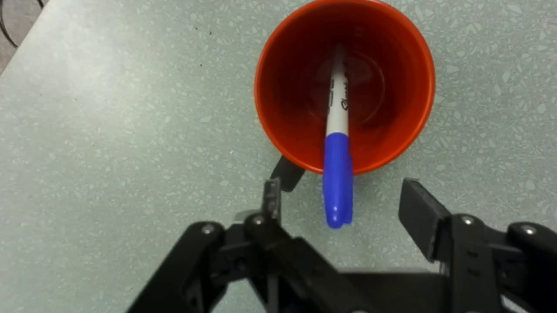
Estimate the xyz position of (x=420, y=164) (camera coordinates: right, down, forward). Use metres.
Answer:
(0.104, 0.005, 0.237)

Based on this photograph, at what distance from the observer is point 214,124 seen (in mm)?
268

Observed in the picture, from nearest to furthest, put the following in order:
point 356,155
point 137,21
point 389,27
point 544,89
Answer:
1. point 389,27
2. point 356,155
3. point 544,89
4. point 137,21

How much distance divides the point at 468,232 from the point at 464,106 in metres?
0.144

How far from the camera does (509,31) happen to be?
20.9 cm

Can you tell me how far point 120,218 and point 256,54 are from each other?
204mm

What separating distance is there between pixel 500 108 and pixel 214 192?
0.746ft

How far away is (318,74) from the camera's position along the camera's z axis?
23.0 cm

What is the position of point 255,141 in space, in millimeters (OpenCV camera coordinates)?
(-21, -13, 263)

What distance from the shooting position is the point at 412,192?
0.148 m

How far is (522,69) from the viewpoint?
21.2cm

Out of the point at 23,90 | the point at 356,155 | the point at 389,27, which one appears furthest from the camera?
the point at 23,90

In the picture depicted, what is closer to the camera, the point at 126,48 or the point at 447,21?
the point at 447,21

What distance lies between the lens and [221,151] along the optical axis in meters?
0.271

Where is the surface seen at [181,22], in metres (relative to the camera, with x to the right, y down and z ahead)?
(-0.079, -0.108, 0.255)

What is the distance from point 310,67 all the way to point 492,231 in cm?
15.2

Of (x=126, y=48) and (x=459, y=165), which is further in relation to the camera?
(x=126, y=48)

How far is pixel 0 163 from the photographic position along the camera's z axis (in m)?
0.326

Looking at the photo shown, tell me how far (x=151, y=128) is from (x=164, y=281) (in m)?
0.217

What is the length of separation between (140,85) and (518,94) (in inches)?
11.29

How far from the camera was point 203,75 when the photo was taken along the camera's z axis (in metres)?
0.260

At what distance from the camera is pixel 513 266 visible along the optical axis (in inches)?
4.44
